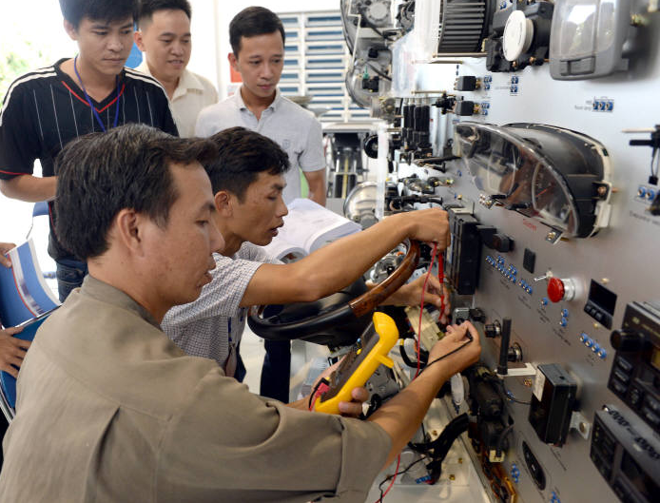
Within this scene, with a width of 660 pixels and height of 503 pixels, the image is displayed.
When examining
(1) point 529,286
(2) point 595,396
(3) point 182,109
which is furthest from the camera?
(3) point 182,109

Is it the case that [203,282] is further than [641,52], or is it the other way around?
[203,282]

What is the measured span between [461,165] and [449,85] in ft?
0.97

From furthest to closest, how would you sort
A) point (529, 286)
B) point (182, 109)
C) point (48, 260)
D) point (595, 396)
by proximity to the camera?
point (48, 260)
point (182, 109)
point (529, 286)
point (595, 396)

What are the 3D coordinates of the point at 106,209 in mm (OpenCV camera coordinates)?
(-382, -72, 864)

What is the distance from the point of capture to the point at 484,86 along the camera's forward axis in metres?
1.42

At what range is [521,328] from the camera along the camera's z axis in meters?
1.23

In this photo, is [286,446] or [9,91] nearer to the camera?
[286,446]

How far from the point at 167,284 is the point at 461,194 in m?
1.09

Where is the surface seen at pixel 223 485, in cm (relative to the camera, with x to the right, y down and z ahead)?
(-16, 36, 77)

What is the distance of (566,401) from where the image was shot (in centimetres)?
98

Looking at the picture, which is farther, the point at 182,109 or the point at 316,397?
the point at 182,109

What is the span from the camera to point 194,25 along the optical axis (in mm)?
7060

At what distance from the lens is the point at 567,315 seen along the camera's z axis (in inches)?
39.9

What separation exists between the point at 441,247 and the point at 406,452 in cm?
61

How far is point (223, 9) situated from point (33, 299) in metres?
6.75

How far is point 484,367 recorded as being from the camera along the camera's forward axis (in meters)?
1.47

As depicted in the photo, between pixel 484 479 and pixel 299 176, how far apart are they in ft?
5.95

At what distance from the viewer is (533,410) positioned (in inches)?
42.1

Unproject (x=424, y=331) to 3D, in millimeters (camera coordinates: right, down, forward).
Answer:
(334, 282, 1776)

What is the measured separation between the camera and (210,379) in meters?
0.79

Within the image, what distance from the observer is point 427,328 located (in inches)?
70.5

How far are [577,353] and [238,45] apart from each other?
2.16 m
